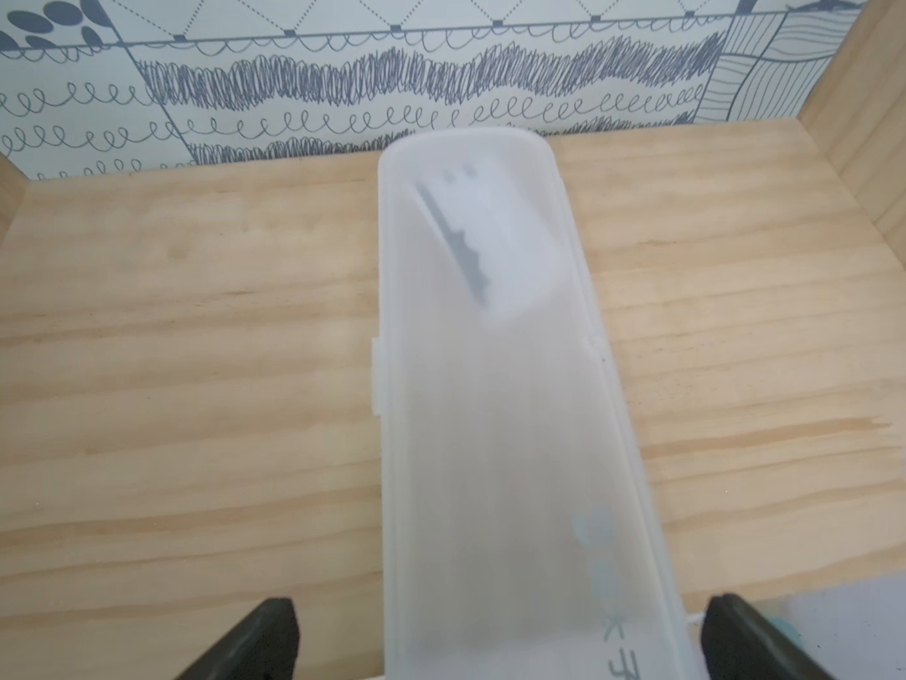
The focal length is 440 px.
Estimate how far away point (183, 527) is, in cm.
13.0
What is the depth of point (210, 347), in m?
0.157
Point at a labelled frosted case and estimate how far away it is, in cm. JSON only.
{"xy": [540, 664], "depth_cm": 10.1}
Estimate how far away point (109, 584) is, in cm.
12.2
